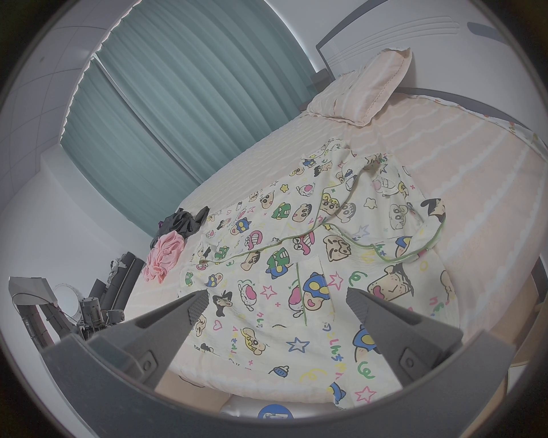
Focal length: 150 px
Operator: How far is point [195, 313] from me, looking through this camera? In inches, please. Reply in plain English.
Robot: Around 2.9 inches.
Operator: Which is closer to where the photo was taken from, point [269, 218] or point [185, 135]? Reply in plain English.
Robot: Point [269, 218], by the look of it.
Operator: Tell me the distance from the viewpoint to point [376, 151]. In inches, please. Reply in plain English.
Robot: Depth: 11.2 inches.
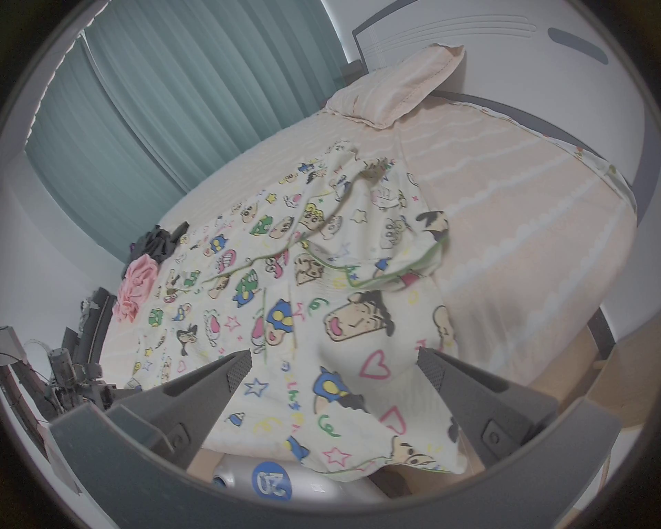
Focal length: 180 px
Operator: How far is point [463, 262] from me, looking through this camera? In inches, please. Reply in plain English.
Robot: Around 5.9 inches.
Operator: Which is closer to where the photo was taken from, point [315, 190] or point [342, 401]? Reply in plain English.
Robot: Point [342, 401], by the look of it.
Operator: Tell me the distance from the viewpoint to point [378, 158]. In inches, please. Reply in plain English.
Robot: Depth: 9.3 inches.
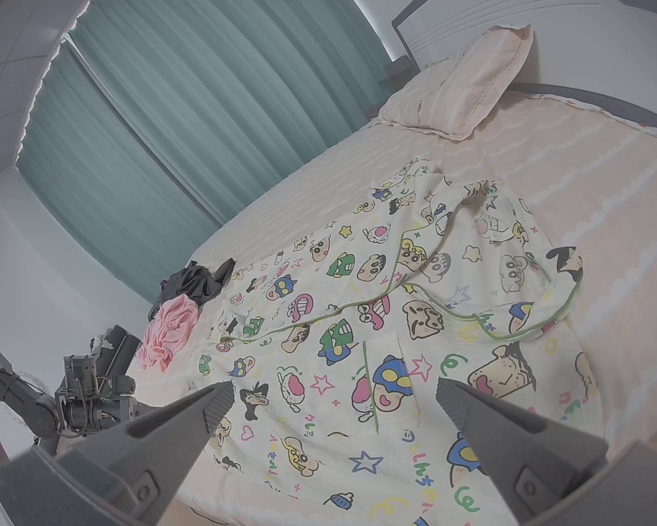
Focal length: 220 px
Operator: How far is point [462, 103] from me, looking through this camera? In inches, please. Reply in plain English.
Robot: Around 15.9 inches.
Operator: Which is closer to where the photo was taken from, point [219, 370] or point [211, 152]? Reply in plain English.
Robot: Point [219, 370], by the look of it.
Operator: Tell me the distance from the viewpoint to point [413, 294]. In inches, please. Reply in plain English.
Robot: Depth: 8.6 inches.
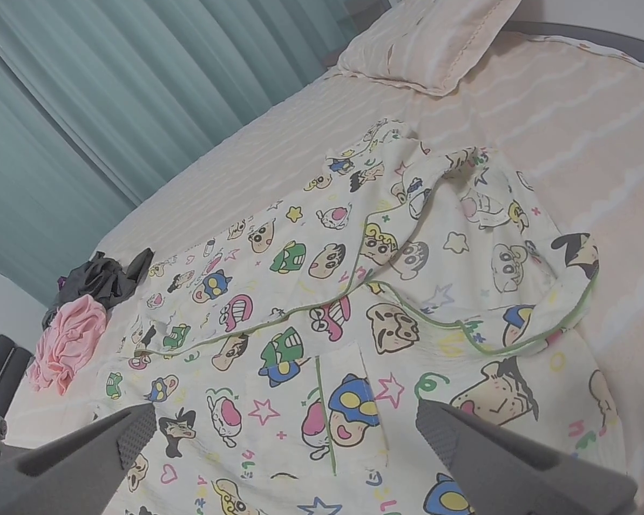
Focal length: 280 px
Operator: How far is point [180, 160] from me, looking through this camera? In inches, please. Reply in plain English.
Robot: Around 57.7 inches.
Operator: Which is closer to where the photo was taken from, point [469, 361] or point [406, 115]? Reply in plain English.
Robot: Point [469, 361], by the look of it.
Operator: Tell me the distance from the viewpoint to point [376, 222]. In inches, please. Reply in plain English.
Robot: Depth: 11.1 inches.
